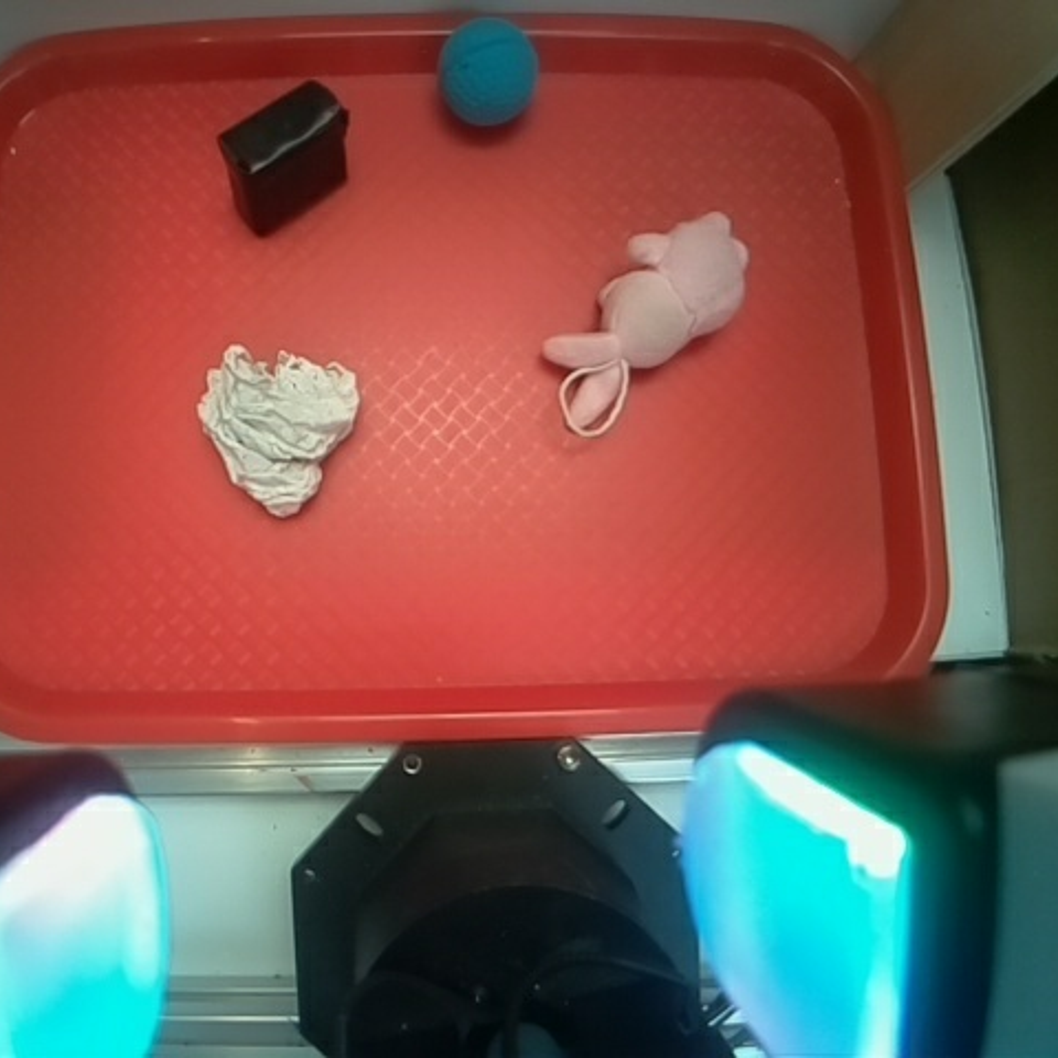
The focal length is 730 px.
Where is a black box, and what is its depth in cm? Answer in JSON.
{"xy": [283, 153], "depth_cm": 26.5}
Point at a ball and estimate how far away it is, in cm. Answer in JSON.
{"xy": [490, 73], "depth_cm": 27.9}
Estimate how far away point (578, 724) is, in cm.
27.9
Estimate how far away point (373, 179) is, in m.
0.31
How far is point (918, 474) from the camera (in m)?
0.29
